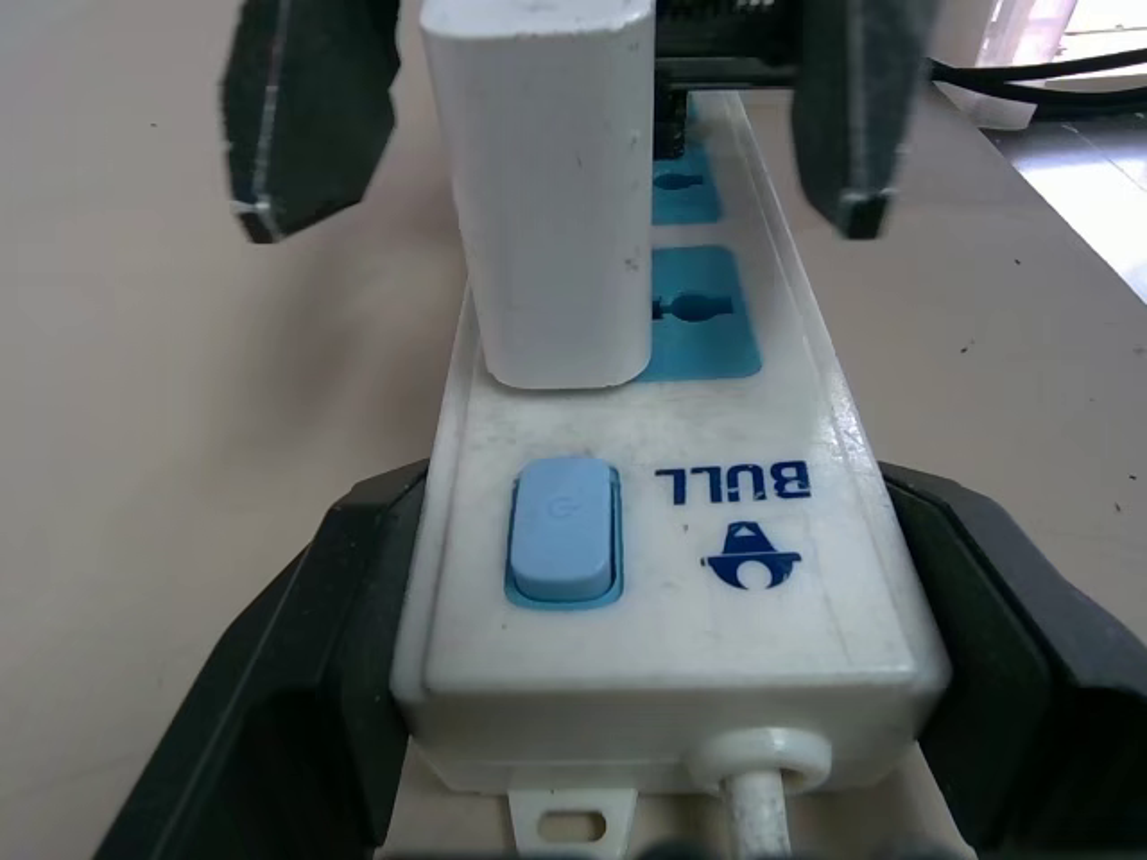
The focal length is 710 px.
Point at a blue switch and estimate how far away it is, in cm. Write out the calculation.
Location: (561, 531)
Opposite edges: (509, 532), (619, 532)
Size in pixels = 619 - 509 = 110 px
Actual size ~ 1.3 cm
Depth = focal length * actual size / size in pixels = 710 * 1.3 / 110 = 8.4 cm
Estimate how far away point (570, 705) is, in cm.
7.3
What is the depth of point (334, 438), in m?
0.142
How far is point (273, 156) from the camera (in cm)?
8.1
